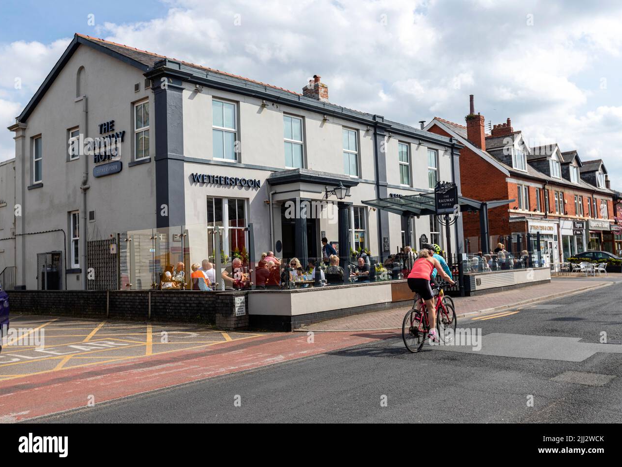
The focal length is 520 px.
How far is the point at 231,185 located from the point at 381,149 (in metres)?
9.14

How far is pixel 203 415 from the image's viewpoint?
572cm

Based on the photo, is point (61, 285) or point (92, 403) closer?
point (92, 403)

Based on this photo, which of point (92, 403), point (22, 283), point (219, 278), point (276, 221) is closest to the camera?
point (92, 403)

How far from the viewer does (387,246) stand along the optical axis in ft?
78.7

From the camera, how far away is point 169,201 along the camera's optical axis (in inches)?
638

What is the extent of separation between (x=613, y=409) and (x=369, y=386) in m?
2.73

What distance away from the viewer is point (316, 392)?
21.4ft

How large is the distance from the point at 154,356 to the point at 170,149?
8.30m

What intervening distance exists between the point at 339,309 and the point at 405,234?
12438 millimetres

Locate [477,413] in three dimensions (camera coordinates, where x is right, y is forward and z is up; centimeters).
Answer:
(169, 528, -183)

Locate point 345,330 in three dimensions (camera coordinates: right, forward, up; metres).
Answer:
(0.80, 12.02, -2.24)

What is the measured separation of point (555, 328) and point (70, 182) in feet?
59.0

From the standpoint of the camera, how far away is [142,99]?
1777 cm

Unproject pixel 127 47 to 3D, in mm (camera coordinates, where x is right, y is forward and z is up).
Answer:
(-7119, 20159, 7185)

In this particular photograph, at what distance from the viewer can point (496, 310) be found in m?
14.9

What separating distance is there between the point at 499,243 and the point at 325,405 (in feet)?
65.7

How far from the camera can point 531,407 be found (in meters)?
5.44

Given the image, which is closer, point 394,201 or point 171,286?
point 171,286

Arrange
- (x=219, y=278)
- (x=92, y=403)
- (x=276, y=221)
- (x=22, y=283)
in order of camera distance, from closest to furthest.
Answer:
1. (x=92, y=403)
2. (x=219, y=278)
3. (x=276, y=221)
4. (x=22, y=283)

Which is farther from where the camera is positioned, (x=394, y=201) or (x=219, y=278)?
(x=394, y=201)

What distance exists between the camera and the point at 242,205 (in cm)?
1856

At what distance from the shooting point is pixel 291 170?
1878cm
